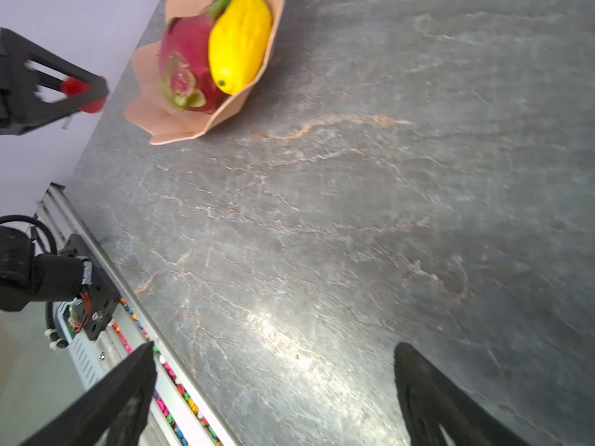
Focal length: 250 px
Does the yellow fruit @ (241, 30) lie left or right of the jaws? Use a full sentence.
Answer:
Compared with the jaws, the yellow fruit @ (241, 30) is off to the left.
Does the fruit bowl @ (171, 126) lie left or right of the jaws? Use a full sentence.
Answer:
Compared with the jaws, the fruit bowl is off to the left.
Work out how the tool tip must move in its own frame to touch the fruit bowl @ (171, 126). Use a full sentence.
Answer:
Measured from the fingertips in the gripper's own frame, the fruit bowl @ (171, 126) lies 13.0 centimeters left, 3.7 centimeters up and 28.9 centimeters forward.
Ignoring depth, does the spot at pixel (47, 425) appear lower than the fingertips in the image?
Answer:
Yes.
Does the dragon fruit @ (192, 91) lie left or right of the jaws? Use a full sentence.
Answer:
Compared with the jaws, the dragon fruit @ (192, 91) is off to the left.
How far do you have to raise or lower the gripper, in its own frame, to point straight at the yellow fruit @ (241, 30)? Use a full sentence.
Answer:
For the arm to point straight at the yellow fruit @ (241, 30), its up/down shift in gripper coordinates is 13.0 centimeters up.
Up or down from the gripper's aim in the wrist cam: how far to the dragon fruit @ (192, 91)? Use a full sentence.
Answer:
In the eye-in-hand camera, the up/down gap between the gripper's aim and the dragon fruit @ (192, 91) is 7.7 centimeters up.
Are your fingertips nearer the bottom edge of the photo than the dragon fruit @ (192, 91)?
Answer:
Yes.
